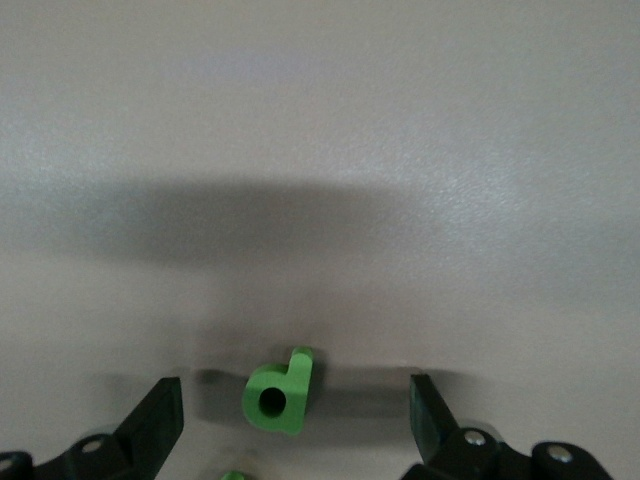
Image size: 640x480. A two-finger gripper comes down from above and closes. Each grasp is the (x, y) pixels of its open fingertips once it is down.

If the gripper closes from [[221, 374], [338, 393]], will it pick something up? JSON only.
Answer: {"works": true}

